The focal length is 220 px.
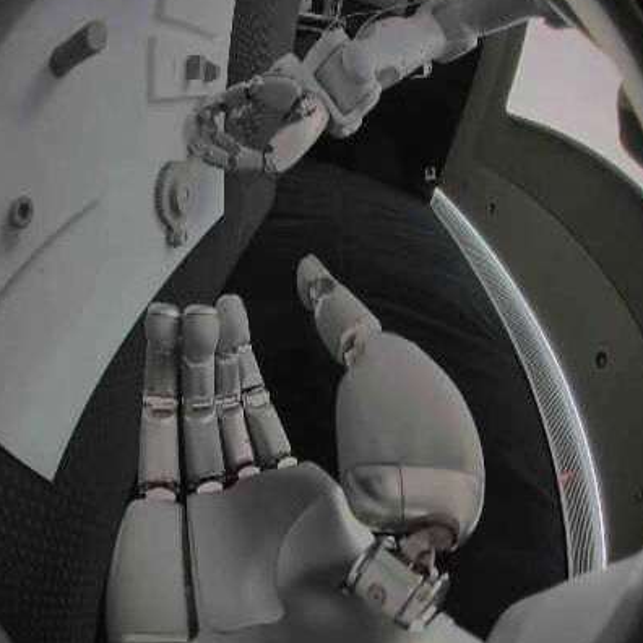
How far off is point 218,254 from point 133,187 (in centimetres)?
26.7

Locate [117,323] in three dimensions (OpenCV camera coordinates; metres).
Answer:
(-0.187, -0.001, 0.146)

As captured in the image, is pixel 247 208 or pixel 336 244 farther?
pixel 336 244

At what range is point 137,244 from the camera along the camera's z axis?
0.506 ft

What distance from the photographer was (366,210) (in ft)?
5.443

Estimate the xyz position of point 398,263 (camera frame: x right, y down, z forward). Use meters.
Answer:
(0.503, -0.301, 1.367)

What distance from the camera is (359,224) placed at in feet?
4.952

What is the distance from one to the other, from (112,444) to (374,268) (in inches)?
51.01

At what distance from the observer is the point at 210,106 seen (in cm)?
19.6

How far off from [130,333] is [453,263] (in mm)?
1944

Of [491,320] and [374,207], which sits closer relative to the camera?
[491,320]

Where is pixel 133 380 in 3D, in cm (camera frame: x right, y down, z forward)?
(-21.6, 5.3, 18.9)

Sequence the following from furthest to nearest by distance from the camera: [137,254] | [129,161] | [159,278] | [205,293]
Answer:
[205,293], [159,278], [137,254], [129,161]

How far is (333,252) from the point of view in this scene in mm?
1261

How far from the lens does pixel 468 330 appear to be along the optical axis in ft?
3.988

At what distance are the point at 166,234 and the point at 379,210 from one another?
178.6cm

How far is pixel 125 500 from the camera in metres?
0.163

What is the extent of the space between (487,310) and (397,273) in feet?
2.662

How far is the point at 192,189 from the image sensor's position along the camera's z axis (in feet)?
0.672

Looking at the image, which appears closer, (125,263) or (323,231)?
(125,263)

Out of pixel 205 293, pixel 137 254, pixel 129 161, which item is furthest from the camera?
pixel 205 293

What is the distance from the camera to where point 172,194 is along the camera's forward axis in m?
0.177
